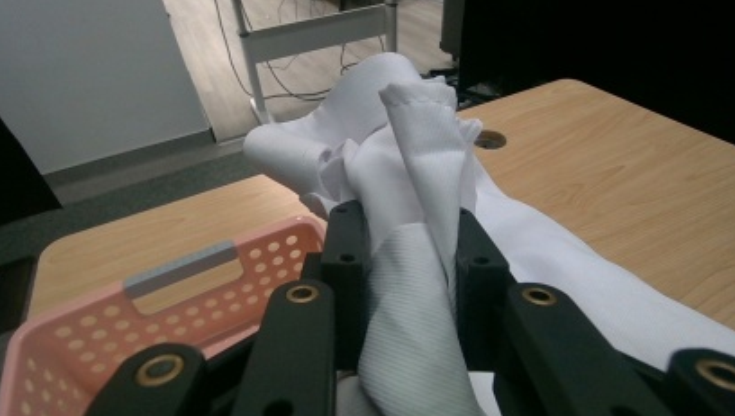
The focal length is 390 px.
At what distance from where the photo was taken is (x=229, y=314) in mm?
320

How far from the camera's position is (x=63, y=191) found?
1.537 metres

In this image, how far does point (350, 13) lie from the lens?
1.819 metres

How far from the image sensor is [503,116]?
0.580 metres

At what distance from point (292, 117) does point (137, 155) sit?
698 mm

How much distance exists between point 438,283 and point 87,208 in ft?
5.766

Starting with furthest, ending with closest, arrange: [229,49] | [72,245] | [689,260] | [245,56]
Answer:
[229,49]
[245,56]
[72,245]
[689,260]

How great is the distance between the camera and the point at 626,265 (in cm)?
36.3

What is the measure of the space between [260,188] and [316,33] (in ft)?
5.073

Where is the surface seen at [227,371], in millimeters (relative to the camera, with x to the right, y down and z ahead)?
(-23, 28, 65)

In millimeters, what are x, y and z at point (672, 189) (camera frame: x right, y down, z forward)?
(344, -20, 440)

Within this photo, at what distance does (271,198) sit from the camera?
18.12 inches

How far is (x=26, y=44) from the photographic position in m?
1.255

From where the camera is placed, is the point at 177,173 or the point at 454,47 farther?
the point at 454,47

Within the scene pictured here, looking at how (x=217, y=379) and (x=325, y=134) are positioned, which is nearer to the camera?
(x=217, y=379)

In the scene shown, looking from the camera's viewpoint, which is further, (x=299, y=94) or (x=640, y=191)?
(x=299, y=94)

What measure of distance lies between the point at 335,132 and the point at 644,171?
462 mm

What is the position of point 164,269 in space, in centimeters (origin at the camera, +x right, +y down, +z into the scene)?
(-14.6, 4.4, 27.7)

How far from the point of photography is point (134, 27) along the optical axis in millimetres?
1375

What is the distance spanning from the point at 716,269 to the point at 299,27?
1.761 m

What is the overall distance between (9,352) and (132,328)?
0.220ft

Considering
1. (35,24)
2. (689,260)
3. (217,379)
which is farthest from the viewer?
(35,24)

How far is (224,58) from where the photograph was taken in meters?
2.538
